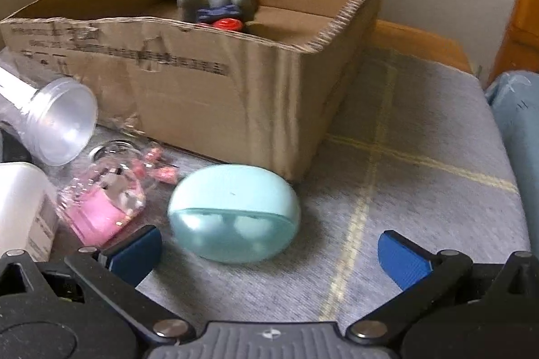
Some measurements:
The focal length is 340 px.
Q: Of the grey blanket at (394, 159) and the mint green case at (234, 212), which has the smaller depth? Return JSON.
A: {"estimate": "mint green case"}
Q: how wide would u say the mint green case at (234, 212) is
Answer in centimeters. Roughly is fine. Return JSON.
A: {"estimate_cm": 6}
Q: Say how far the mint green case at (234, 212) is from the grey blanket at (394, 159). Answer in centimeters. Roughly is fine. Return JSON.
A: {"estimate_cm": 11}
